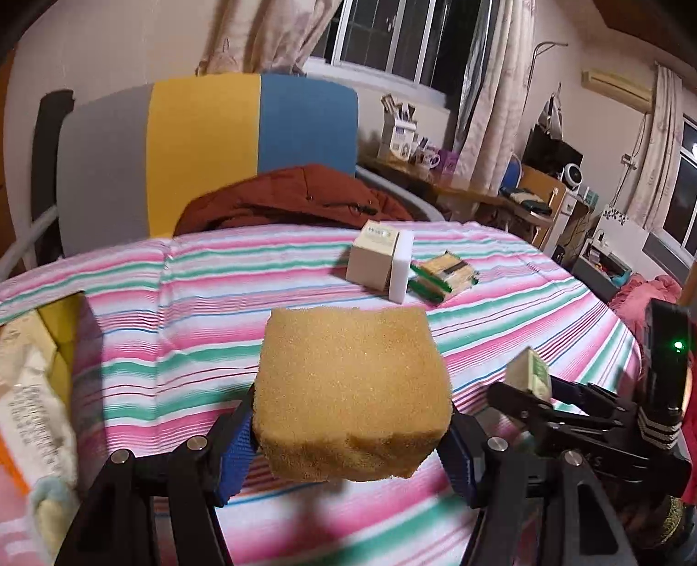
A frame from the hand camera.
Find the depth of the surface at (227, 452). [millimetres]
65 mm.
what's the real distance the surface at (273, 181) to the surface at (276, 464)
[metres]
0.510 m.
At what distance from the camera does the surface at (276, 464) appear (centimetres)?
8.5 cm.
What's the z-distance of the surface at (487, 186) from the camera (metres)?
1.487 m.
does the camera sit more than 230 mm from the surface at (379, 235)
Yep.
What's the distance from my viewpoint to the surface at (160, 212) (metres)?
0.743 m.
